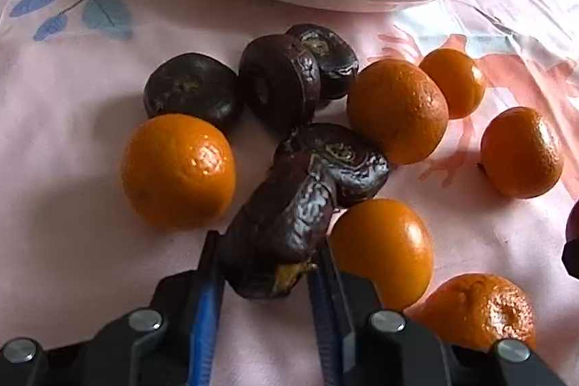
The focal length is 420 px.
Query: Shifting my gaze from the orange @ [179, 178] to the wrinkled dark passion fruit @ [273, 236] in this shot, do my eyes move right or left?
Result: right
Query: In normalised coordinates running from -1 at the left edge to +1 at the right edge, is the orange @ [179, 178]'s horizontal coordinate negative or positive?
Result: negative
